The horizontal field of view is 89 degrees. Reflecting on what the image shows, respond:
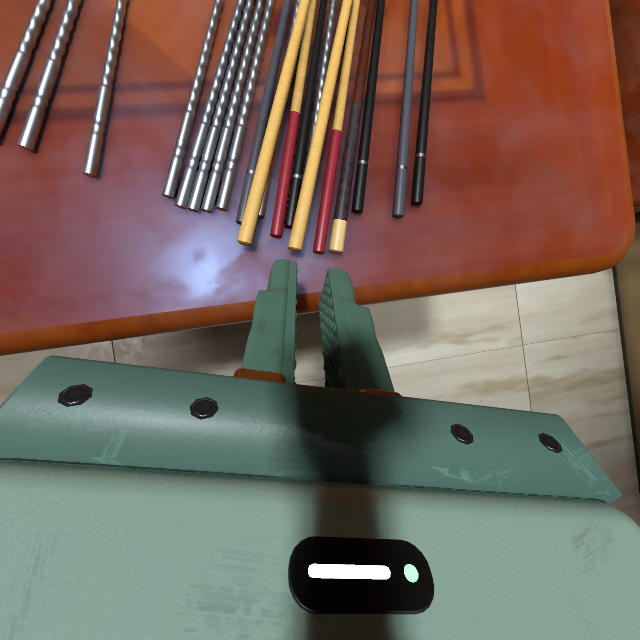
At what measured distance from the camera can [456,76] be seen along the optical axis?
0.196 m

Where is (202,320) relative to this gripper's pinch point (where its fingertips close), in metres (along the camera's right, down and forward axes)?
(-0.059, 0.017, 0.027)

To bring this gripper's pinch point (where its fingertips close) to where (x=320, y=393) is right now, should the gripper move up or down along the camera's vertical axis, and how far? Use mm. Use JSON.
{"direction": "down", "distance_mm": 32}

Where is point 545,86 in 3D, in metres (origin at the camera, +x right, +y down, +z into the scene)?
(0.141, -0.146, 0.204)

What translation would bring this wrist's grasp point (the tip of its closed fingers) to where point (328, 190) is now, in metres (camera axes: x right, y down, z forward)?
(0.010, -0.054, 0.027)

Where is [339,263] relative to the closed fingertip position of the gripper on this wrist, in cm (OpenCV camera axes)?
(1.6, -1.5, 3.4)

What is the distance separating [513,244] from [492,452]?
0.580 feet

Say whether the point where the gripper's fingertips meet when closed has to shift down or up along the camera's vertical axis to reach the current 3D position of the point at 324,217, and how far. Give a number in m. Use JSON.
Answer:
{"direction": "up", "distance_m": 0.039}

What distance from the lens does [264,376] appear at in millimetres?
80

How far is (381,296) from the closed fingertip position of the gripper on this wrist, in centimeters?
5.9

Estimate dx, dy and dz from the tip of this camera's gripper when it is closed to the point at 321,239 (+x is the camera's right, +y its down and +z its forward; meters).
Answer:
(0.006, -0.027, 0.026)

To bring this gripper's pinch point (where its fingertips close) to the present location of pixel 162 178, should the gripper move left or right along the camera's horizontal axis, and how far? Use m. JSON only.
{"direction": "left", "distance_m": 0.078}

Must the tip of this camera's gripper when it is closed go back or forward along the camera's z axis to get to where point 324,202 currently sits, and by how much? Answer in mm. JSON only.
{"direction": "forward", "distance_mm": 27}

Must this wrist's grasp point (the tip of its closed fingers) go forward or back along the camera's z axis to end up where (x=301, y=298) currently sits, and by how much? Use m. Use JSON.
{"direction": "forward", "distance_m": 0.032}

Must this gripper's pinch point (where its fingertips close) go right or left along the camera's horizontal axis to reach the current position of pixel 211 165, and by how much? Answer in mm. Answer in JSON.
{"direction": "left", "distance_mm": 53}

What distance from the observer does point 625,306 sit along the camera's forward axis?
1.066 metres

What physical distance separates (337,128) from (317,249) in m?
0.068

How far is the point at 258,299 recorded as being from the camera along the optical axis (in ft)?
0.370

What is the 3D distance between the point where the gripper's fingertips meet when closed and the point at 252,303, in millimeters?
43
